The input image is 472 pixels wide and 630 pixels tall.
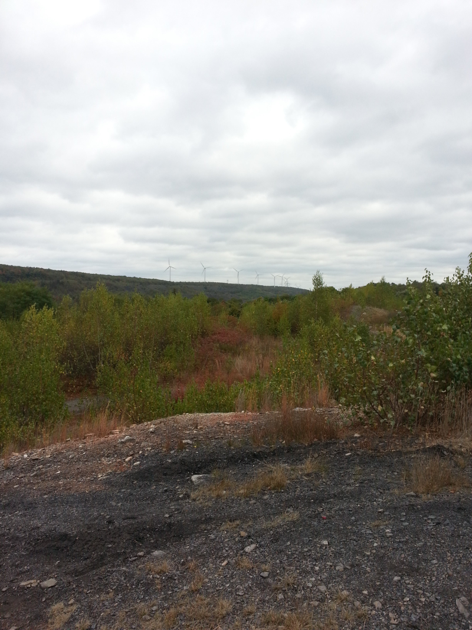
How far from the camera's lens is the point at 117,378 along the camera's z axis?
40.8ft

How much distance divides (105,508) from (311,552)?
6.75 ft

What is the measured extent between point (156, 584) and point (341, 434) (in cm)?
345

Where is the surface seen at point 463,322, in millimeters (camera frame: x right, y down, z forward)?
(3052, 103, 6219)

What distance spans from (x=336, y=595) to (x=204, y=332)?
23549mm

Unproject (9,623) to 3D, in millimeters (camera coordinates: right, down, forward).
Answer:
(-1354, 1843, 2773)

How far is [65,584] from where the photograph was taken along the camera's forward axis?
3.13 meters

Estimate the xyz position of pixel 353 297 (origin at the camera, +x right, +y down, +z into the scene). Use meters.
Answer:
(8.23, -1.24, 32.41)

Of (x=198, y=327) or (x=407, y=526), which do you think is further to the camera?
(x=198, y=327)

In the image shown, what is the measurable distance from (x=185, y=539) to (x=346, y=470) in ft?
6.17

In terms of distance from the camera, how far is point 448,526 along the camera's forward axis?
11.2ft

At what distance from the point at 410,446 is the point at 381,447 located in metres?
0.32

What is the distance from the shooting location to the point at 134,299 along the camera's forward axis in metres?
20.1

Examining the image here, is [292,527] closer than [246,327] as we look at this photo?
Yes

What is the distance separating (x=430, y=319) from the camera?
5.74 m

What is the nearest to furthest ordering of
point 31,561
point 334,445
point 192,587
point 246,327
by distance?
point 192,587, point 31,561, point 334,445, point 246,327

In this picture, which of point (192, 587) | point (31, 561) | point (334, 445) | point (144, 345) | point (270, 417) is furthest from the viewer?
point (144, 345)

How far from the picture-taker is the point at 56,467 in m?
5.72

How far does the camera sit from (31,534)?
3.93m

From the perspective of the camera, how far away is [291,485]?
4465 mm

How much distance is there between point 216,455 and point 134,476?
99cm

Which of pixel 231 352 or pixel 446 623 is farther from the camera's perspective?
pixel 231 352

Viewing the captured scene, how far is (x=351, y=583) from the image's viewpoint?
113 inches
